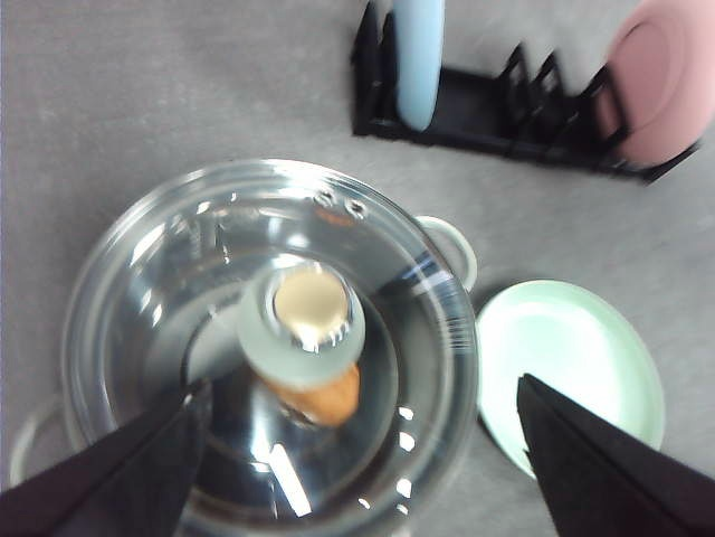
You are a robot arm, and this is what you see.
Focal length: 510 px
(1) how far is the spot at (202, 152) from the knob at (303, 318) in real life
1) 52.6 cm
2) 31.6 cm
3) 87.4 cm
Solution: 2) 31.6 cm
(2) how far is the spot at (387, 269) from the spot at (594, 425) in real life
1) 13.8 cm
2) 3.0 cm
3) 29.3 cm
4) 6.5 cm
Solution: 3) 29.3 cm
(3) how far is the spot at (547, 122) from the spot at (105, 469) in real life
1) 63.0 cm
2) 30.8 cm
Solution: 1) 63.0 cm
